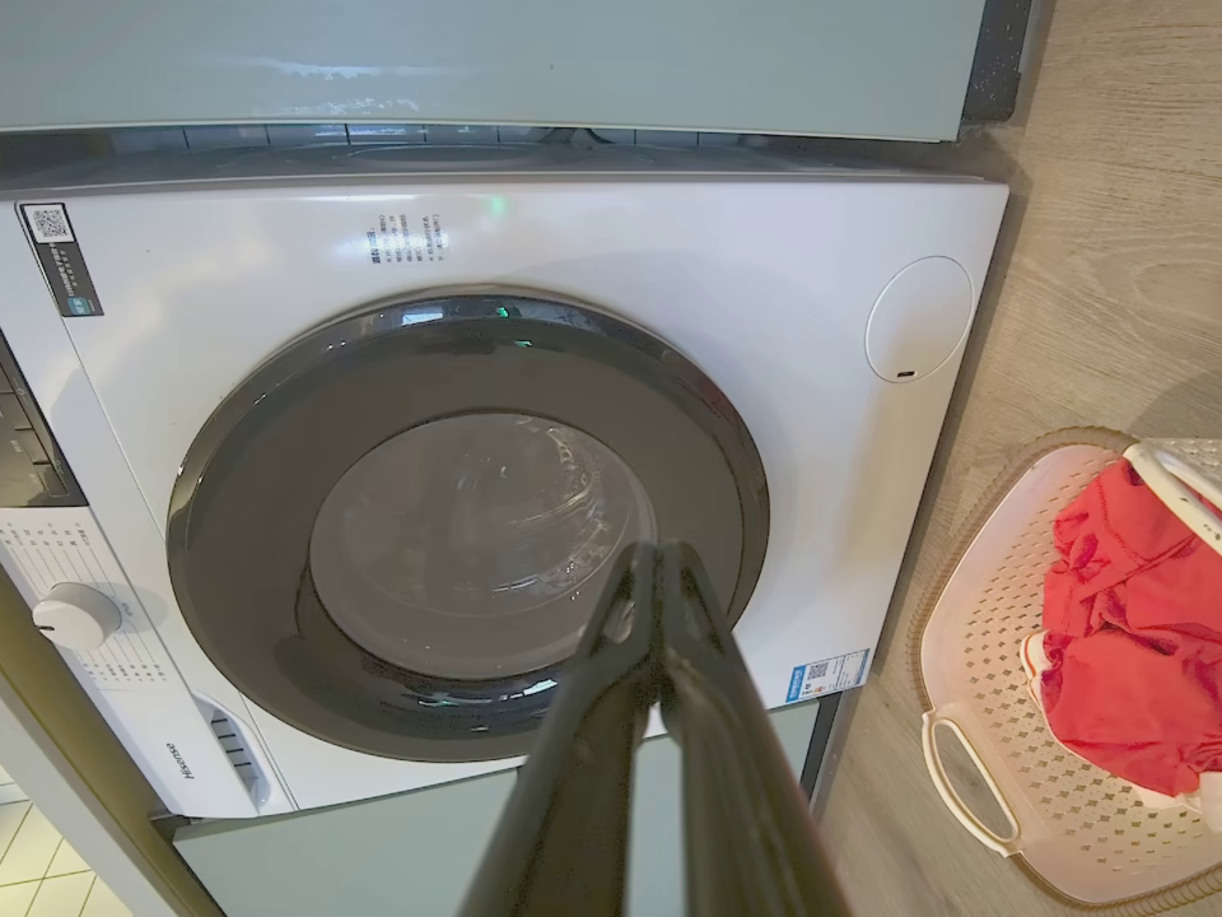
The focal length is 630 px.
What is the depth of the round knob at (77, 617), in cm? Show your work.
Physical size ≈ 5.2 cm
Endpoints: (50, 592), (103, 641)
Size in the image = √((103 − 50)² + (641 − 592)²) = 72 px
Distance = focal length × physical size ÷ size in the image = 630 × 5.2 ÷ 72 = 45.5 cm
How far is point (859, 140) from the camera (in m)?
0.52
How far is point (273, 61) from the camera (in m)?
0.36
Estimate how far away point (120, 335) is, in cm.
39.7
